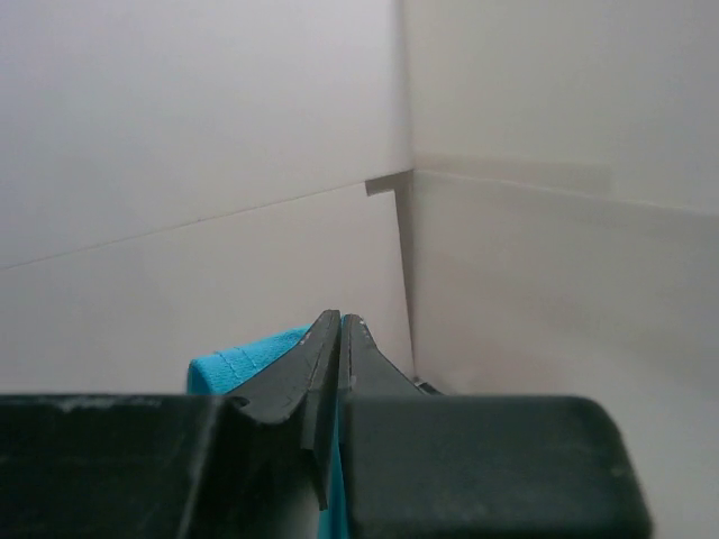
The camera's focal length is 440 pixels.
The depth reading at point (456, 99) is 30 inches.
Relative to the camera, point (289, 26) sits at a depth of 27 inches.
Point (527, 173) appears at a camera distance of 27 inches.
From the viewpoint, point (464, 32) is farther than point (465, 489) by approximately 26 inches.
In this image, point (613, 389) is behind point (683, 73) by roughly 8 inches.
